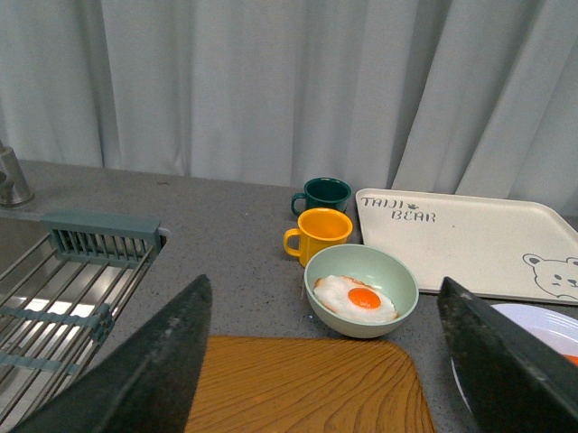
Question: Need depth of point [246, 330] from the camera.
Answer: Around 424 millimeters.

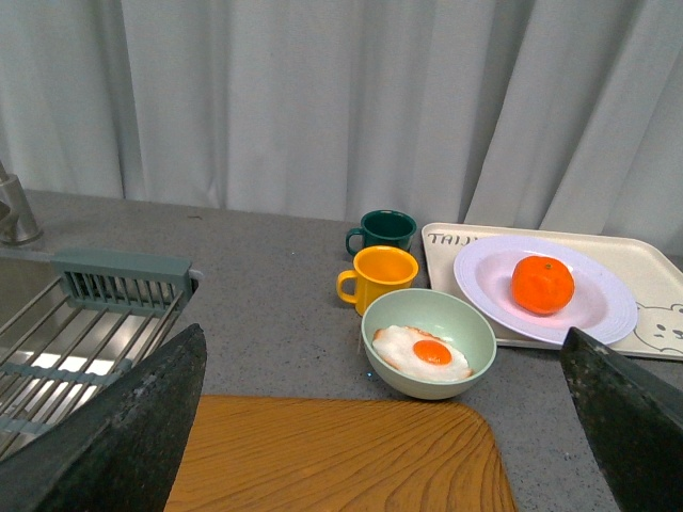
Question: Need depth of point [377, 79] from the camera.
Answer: Around 607 millimeters.

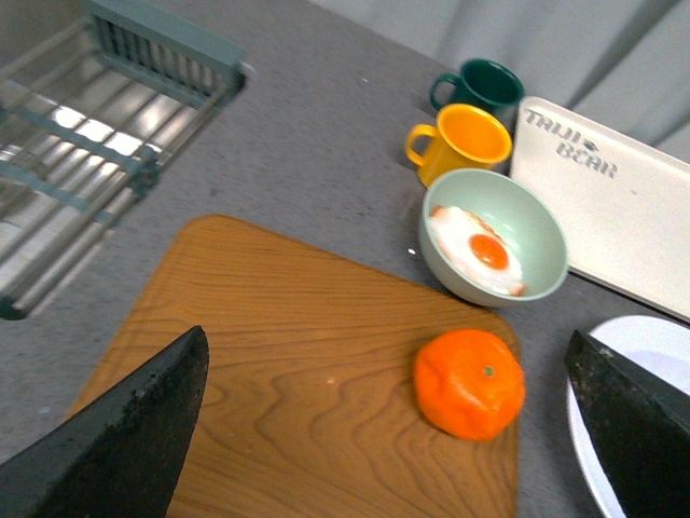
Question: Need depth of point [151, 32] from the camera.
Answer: Around 483 millimeters.

